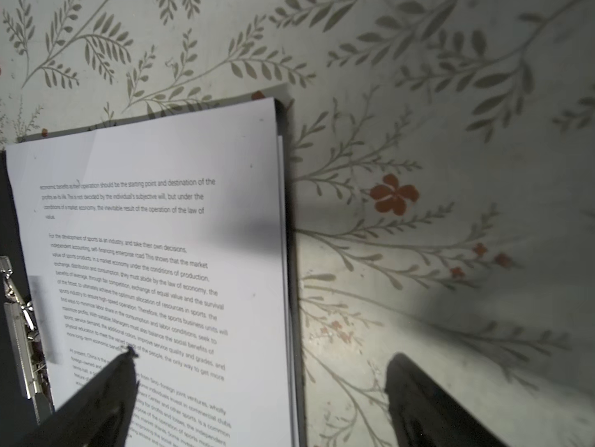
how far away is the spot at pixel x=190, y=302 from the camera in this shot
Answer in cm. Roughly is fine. 15 centimeters
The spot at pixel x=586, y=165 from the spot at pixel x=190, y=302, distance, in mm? 160 millimeters
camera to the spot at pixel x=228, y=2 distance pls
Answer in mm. 111 millimeters
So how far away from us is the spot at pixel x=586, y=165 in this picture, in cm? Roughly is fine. 9 centimeters
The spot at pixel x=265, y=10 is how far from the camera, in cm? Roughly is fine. 11 centimeters
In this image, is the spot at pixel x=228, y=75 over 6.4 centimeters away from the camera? yes
